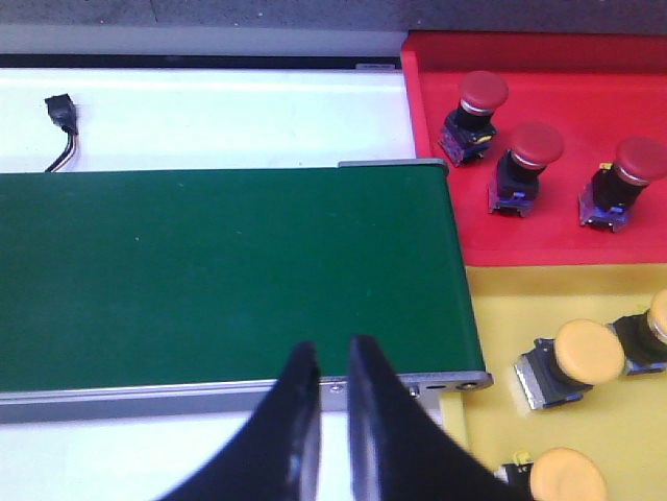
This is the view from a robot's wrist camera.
- the point at (386, 212) camera range: 0.346 m
- the point at (585, 337) camera range: 0.296 m
- the point at (356, 137) camera range: 0.469 m
- the point at (472, 259) camera range: 0.371 m
- the point at (304, 380) camera range: 0.094 m
- the point at (184, 376) camera range: 0.288 m
